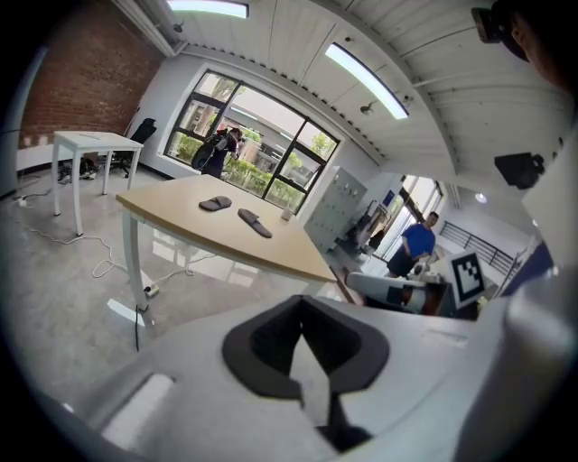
**Given 1m, is the point at [313, 219] nearer the camera than that? Answer yes or no.**
No

**How far is the point at [253, 160] from me, looking through this camera in meters?**
Approximately 2.71m

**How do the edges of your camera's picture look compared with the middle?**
Dark and distorted

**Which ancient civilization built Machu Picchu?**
The Inca

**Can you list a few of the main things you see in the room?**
Tables, slippers, windows, people, ceiling lights

**How far into the scene is the slippers at pixel [248, 217], counting from the camera in meters?**
Approximately 0.69m

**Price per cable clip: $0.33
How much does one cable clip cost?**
$0.33

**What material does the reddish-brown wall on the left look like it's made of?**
Brick

